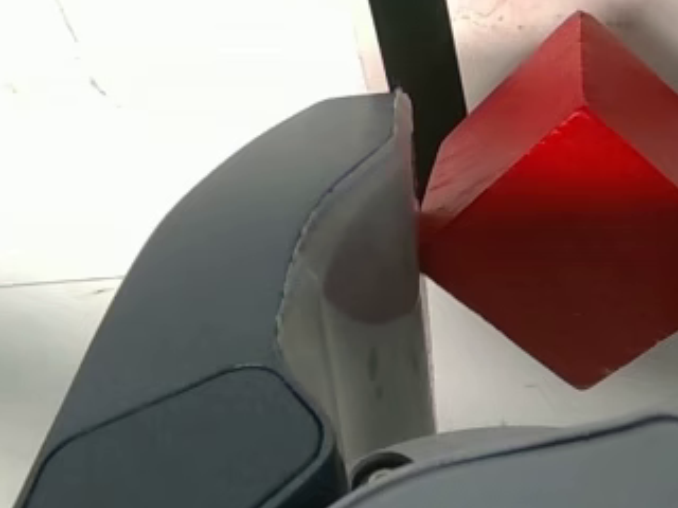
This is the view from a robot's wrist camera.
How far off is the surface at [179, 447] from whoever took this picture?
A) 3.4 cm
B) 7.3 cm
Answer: B)
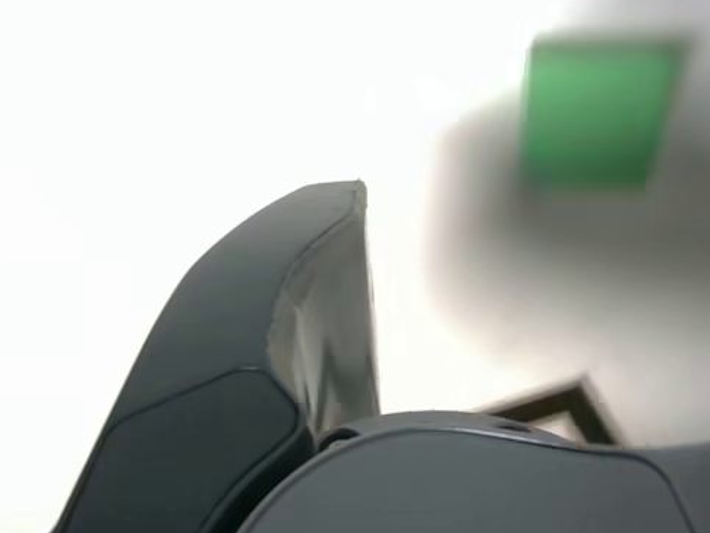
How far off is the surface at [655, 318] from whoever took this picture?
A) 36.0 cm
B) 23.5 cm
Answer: B)
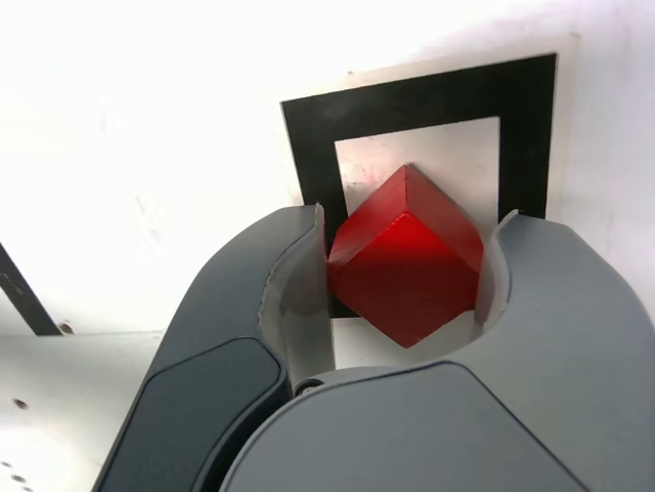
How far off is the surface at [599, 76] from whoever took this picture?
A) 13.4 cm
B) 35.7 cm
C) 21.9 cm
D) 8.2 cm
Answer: A)
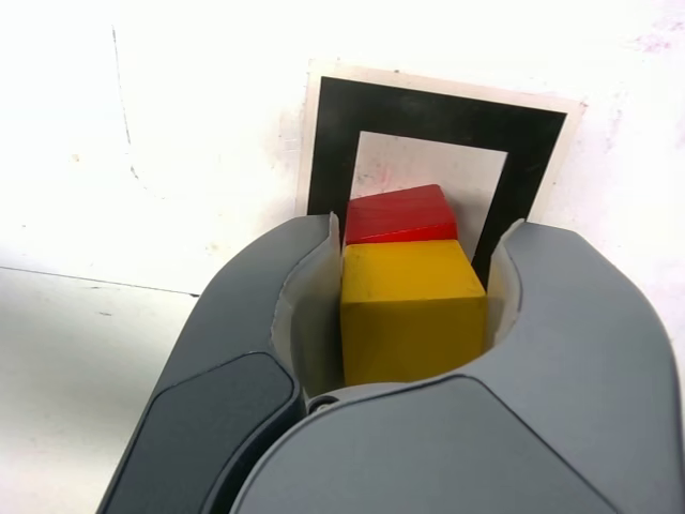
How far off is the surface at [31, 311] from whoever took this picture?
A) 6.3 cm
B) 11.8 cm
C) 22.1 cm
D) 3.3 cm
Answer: C)
